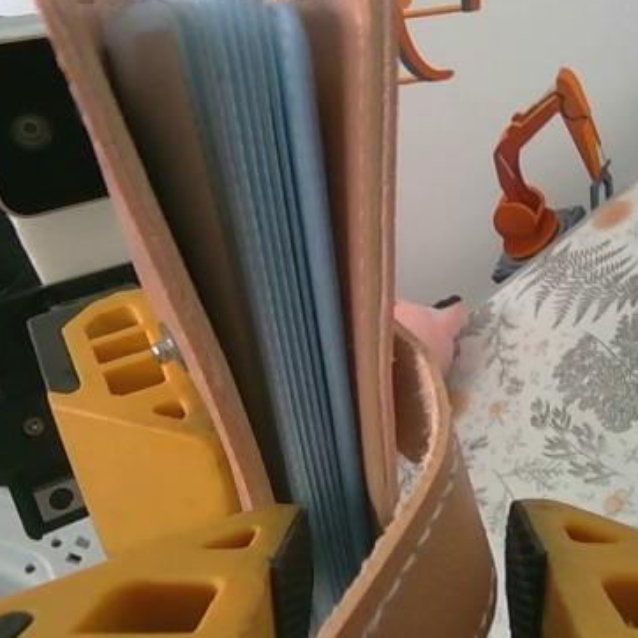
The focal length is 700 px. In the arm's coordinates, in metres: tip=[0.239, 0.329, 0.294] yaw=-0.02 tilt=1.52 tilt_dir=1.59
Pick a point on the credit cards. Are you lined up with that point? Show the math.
Credit cards: pixel (247, 252)
Going straight down, the gripper lands at: (409, 537)
Offset right in the picture ≈ 0.009 m (measured in the arm's xy plane; from this camera angle, the point appears left of the landing spot)
Offset up in the picture ≈ 0.003 m
Picture right, in the arm's axes = (cos(yaw), sin(yaw)) = (cos(-0.02), sin(-0.02)) = (1.000, -0.020)
Picture up, in the arm's axes = (-sin(yaw), cos(yaw)) = (0.020, 1.000)
Move = offset right × picture right + offset up × picture up = 0.009 × (1.000, -0.020) + 0.003 × (0.020, 1.000) = (0.009, 0.003) m
Target = tip + move = (0.239, 0.329) + (0.009, 0.003) = (0.248, 0.332) m
Distance to move = √(0.009² + 0.003²) = 0.009 m
Lined up (within 0.02 m)? 0.009 < 0.02, so yes
